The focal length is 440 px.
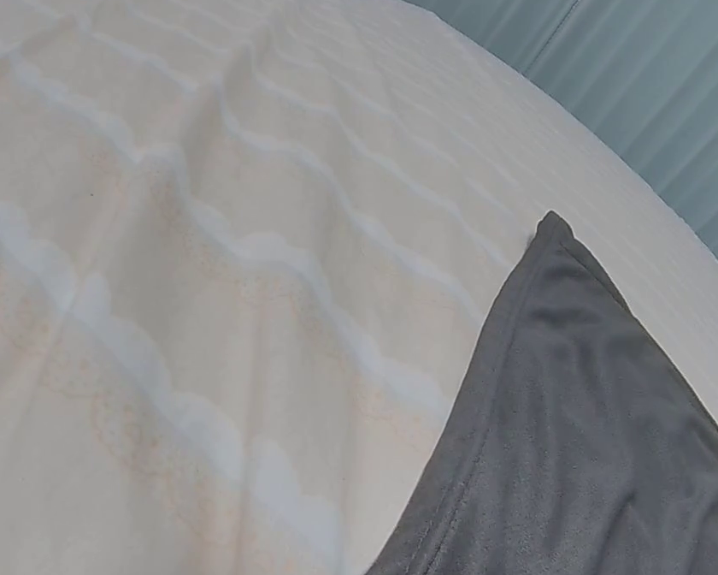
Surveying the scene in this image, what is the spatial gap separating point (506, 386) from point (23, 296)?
0.194m

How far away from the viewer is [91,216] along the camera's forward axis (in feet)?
0.508

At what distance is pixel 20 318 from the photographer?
4.47 inches

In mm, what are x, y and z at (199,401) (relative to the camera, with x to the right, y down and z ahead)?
(-47, 32, 123)

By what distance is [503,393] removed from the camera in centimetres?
19.0

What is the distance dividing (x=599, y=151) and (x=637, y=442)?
0.940 metres

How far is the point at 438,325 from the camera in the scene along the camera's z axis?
0.683 feet

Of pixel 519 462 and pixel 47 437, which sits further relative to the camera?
pixel 519 462

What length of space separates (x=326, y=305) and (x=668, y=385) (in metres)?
0.272

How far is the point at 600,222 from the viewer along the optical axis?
51.5 cm

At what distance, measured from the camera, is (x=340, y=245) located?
8.44 inches

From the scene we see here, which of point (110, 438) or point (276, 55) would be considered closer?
point (110, 438)

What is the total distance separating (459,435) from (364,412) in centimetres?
4.1

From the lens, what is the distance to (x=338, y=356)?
162 millimetres

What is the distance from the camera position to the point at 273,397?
136 mm

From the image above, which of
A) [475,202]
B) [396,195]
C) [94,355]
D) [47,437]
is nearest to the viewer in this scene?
[47,437]

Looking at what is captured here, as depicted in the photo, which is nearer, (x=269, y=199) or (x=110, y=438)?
(x=110, y=438)

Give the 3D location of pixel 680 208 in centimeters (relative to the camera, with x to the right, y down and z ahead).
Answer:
(111.5, -33.4, 141.3)

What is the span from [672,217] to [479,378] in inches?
44.55

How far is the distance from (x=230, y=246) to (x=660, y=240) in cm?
75.8

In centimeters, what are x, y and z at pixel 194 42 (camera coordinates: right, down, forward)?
(-12.0, -19.5, 32.3)

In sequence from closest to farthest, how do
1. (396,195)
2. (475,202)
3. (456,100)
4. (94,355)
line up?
1. (94,355)
2. (396,195)
3. (475,202)
4. (456,100)

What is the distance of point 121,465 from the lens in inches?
3.88
